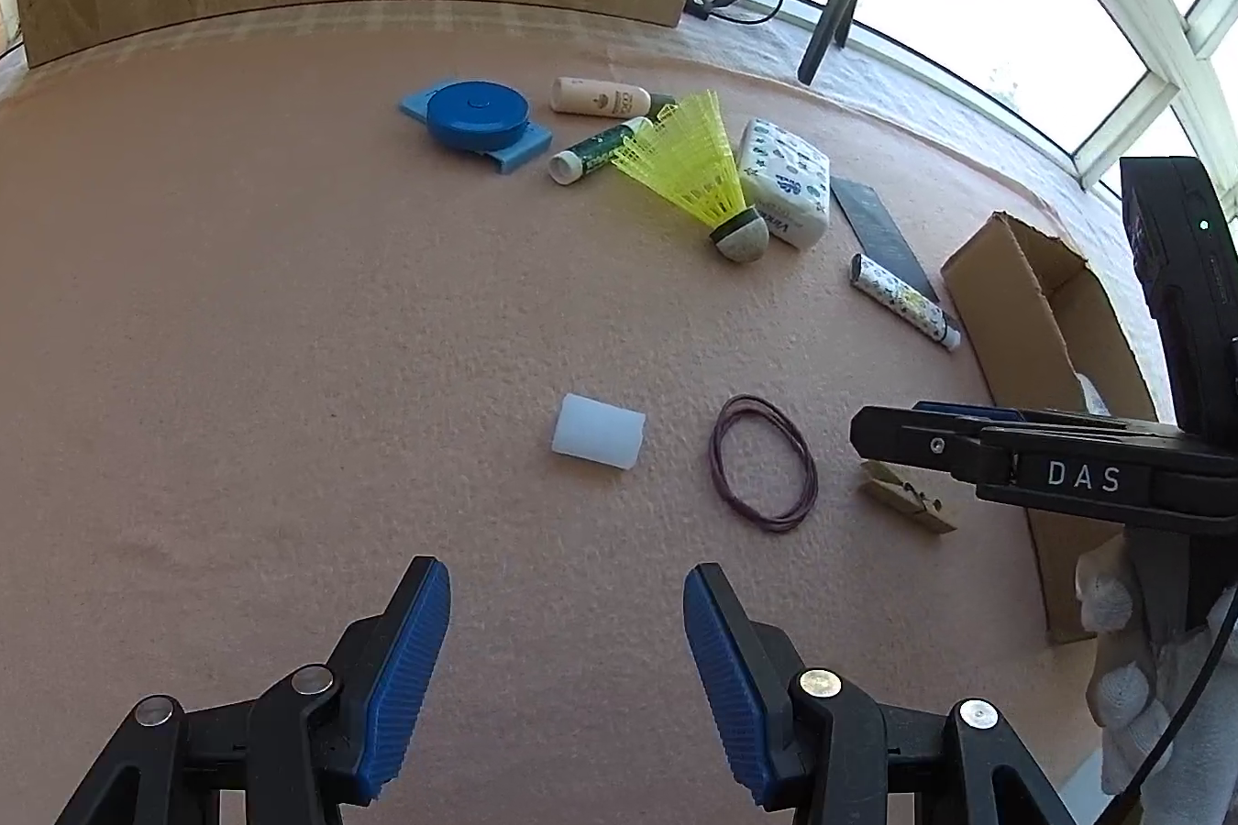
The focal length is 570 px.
Edge to edge, the small white cylinder @ (602,432) spans 2.0 centimeters.
The range from the camera to the small white cylinder @ (602,432) is 18.9 centimeters.
Lengthwise, the small white cylinder @ (602,432) comes in at around 2.9 centimeters.
